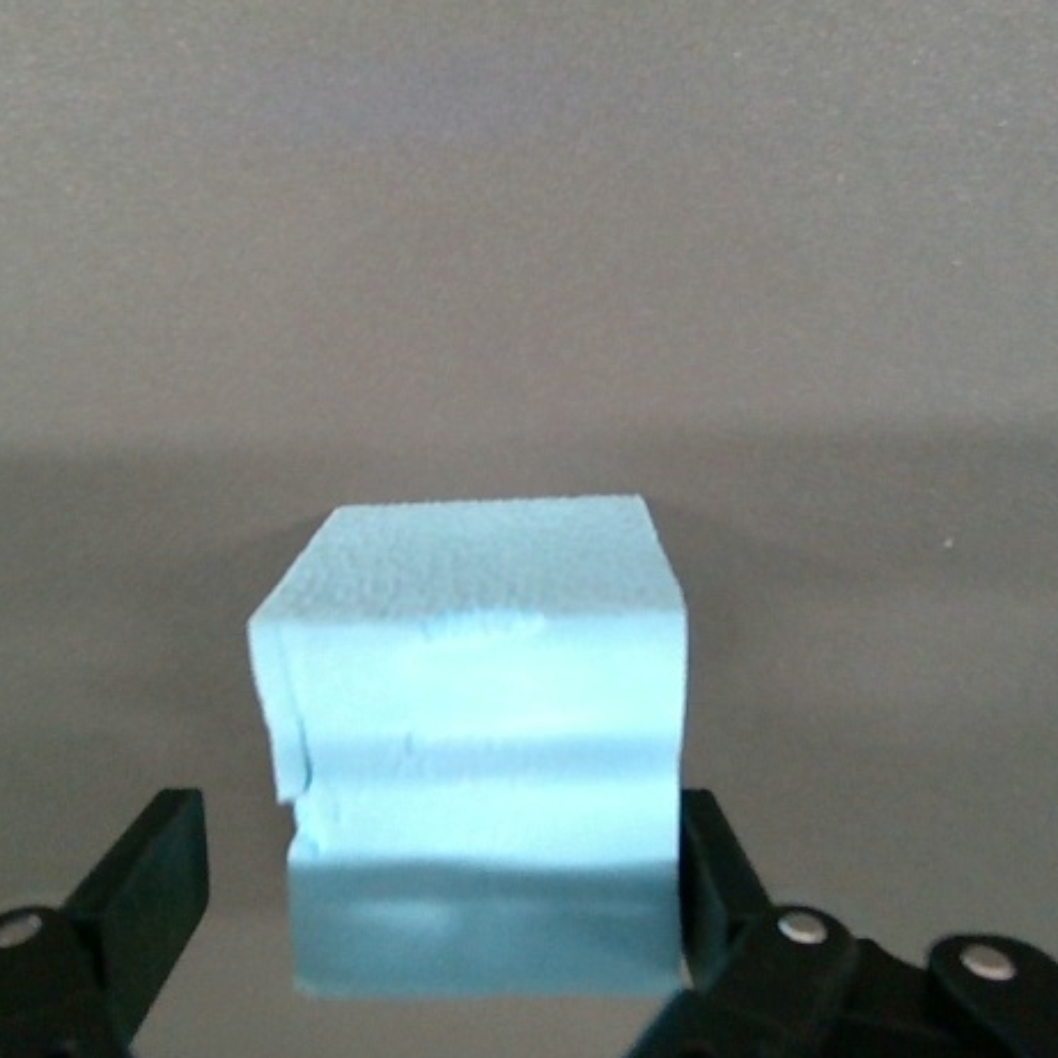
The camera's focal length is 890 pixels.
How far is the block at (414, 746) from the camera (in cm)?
11.7
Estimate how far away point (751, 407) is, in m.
0.165
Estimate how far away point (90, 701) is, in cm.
18.5
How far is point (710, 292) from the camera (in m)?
0.159
